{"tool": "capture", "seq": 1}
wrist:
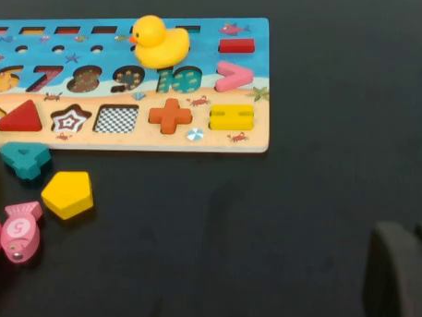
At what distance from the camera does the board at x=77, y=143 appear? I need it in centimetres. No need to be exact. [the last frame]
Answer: Its depth is about 39 cm.
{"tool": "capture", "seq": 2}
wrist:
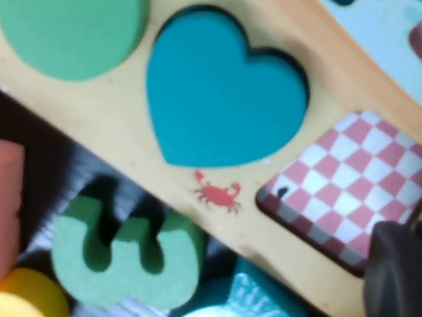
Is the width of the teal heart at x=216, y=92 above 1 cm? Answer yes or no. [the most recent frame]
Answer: Yes
